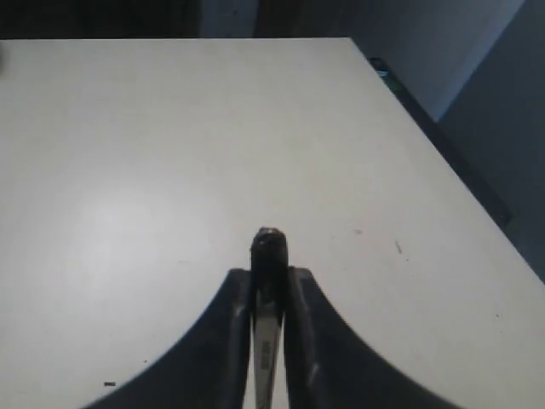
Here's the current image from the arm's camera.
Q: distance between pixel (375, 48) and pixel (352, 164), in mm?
Close to 811 millimeters.
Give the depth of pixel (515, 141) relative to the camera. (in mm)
I'd say 848 millimeters.
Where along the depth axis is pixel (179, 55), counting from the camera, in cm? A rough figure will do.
That's 64 centimeters.
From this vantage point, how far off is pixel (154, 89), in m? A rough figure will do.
Roughly 0.58 meters from the viewpoint.
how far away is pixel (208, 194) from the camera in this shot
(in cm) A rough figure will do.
The depth is 48 centimeters.
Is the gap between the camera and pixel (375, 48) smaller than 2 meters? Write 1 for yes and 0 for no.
1
